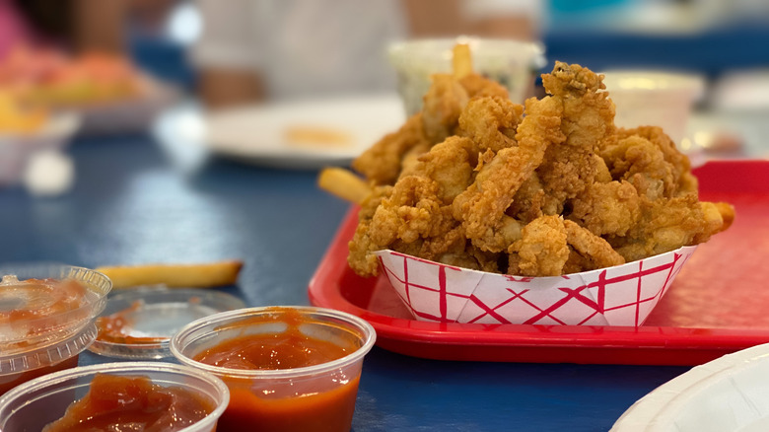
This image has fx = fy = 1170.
Prompt: Can u tell how long the pile of fried clam at pixel (524, 182) is
Response: 0.173 m

Prompt: How wide does the french fry at pixel (174, 274) measure?
Response: 0.012 m

Prompt: depth from camera for the plastic condiment cup at pixel (485, 62)
Response: 0.727 m

Prompt: How far off is the paper food container at pixel (532, 293) from whoever took this picture?
Response: 0.481 m

